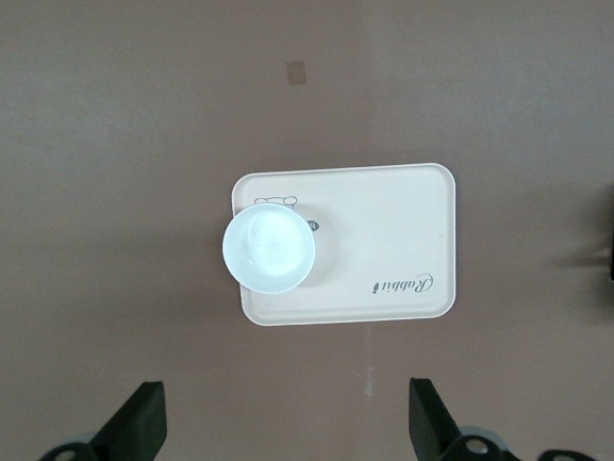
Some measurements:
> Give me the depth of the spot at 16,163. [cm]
approximately 58.4 centimetres
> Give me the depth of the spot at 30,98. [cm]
approximately 56.8 centimetres
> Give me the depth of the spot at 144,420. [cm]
approximately 13.3 centimetres
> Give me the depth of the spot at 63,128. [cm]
approximately 57.3 centimetres
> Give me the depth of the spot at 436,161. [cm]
approximately 55.9 centimetres
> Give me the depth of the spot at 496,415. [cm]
approximately 62.0 centimetres
